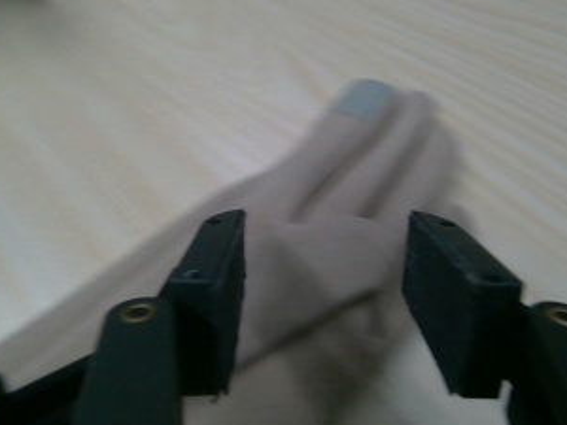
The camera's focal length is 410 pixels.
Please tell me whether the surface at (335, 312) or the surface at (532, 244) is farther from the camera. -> surface at (532, 244)
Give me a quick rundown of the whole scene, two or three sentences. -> A wrist-camera view shows two dark gripper fingers, one on each side, over a piece of soft greyish cloth. The cloth is bunched up and lies on a pale surface with a faint wood-like grain. The image is blurry, so fine detail is hard to make out.
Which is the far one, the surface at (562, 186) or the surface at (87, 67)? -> surface at (87, 67)
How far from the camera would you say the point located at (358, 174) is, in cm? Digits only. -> 14.2
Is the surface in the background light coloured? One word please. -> Yes
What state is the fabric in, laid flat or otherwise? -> Bunched and creased
